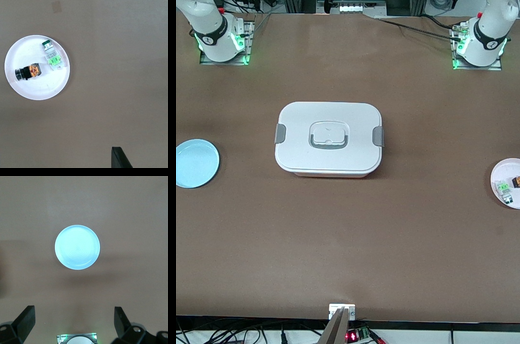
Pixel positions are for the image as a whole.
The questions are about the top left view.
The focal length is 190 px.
Fingertips to the green-and-white component at column 51, row 56: how far, in centimetres? Tell me briefly.
The gap is 37.5 centimeters.

